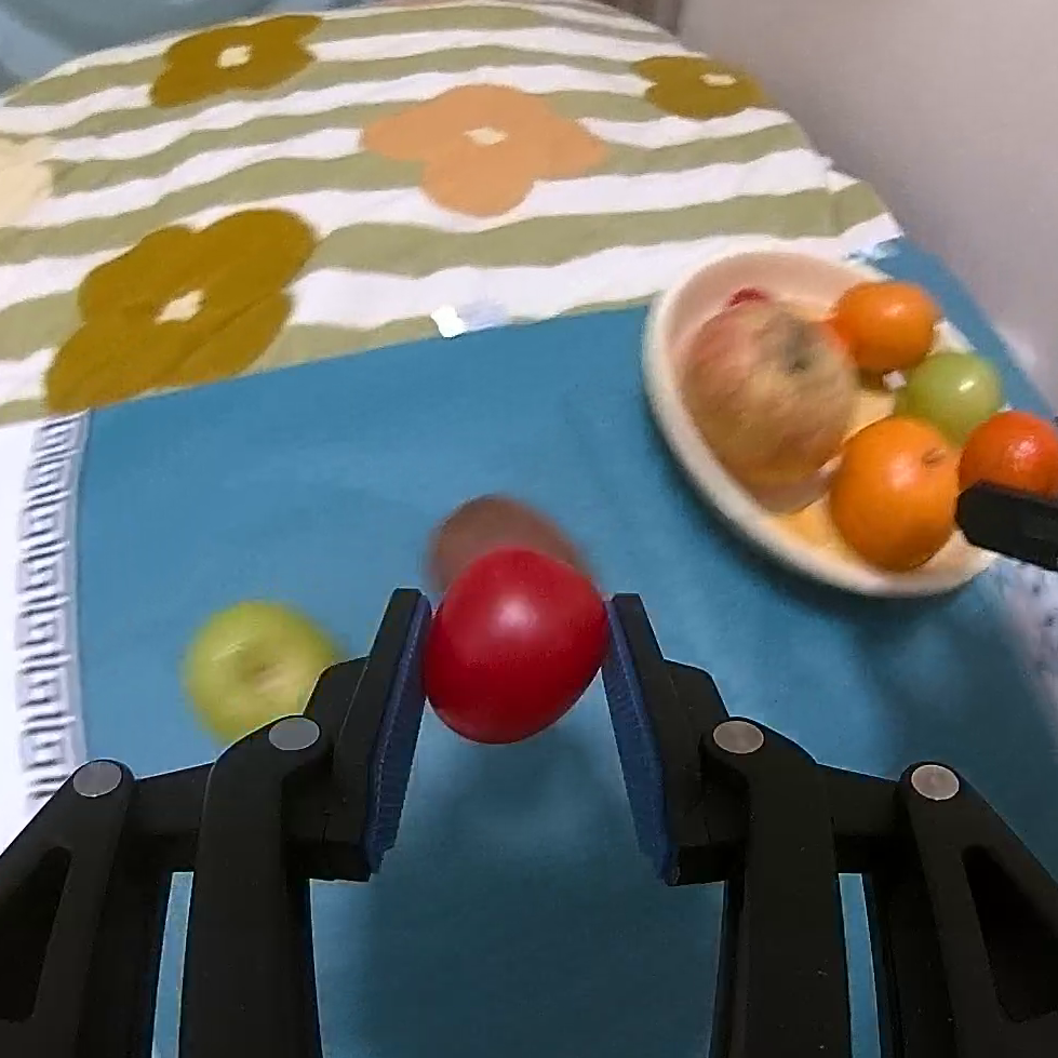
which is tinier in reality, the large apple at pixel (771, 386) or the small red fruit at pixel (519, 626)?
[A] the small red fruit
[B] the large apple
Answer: A
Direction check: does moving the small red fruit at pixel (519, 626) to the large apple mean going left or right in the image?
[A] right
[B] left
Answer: A
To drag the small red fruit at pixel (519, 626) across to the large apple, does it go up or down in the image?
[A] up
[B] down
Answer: A
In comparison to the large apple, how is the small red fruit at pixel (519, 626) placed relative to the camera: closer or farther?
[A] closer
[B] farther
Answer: A
